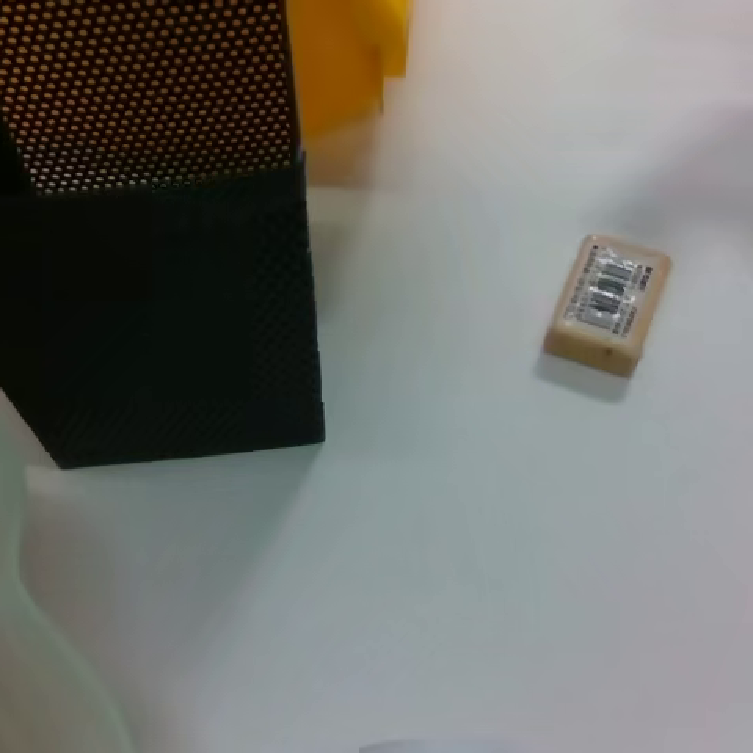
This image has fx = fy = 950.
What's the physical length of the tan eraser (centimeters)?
3.4 cm

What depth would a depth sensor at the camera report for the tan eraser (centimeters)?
24.7 cm

